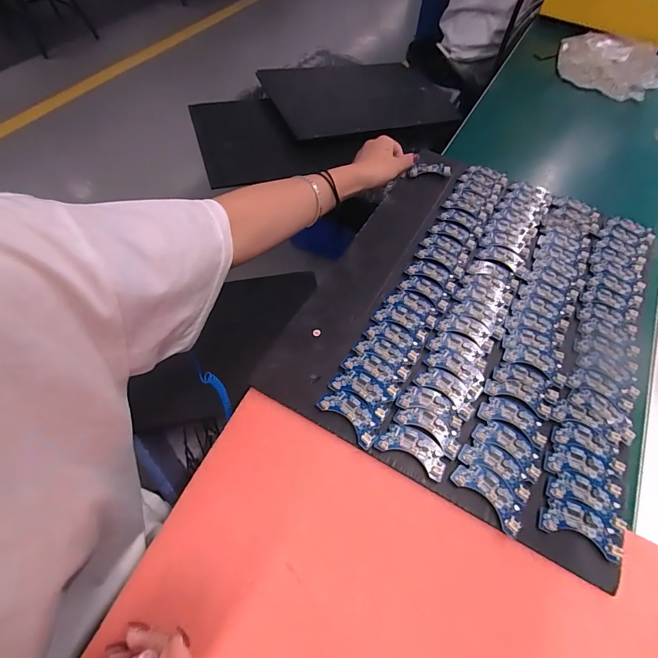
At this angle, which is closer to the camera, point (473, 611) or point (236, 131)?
point (473, 611)

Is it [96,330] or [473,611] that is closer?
[96,330]

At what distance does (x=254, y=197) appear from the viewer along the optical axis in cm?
38.5

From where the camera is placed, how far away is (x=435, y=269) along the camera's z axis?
0.461 metres

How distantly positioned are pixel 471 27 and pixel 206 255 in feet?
4.753

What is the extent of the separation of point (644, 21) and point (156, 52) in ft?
7.318

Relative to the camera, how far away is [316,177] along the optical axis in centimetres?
44.2

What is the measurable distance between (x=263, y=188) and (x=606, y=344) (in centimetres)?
42.5

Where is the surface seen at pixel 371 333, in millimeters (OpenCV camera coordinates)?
(47, 5, 404)

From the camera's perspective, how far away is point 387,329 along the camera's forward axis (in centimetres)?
41.0

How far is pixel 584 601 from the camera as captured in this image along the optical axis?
29.1 cm

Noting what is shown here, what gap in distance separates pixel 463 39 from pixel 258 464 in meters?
1.533

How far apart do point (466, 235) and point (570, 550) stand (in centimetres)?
36.8

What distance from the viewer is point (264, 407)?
1.200 ft

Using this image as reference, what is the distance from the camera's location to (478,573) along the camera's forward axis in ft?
0.982

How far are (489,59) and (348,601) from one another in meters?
1.575

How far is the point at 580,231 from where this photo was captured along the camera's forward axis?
509mm

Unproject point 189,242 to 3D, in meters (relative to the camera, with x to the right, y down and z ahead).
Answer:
(-0.114, -0.071, 0.296)

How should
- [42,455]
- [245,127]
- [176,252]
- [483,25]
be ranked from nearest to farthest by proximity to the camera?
[42,455] → [176,252] → [245,127] → [483,25]

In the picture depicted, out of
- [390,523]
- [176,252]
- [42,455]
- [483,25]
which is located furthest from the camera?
[483,25]

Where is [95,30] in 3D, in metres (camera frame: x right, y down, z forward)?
(-1.314, -1.680, 2.053)

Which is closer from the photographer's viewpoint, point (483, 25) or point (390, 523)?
point (390, 523)

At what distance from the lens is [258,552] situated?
0.304 metres
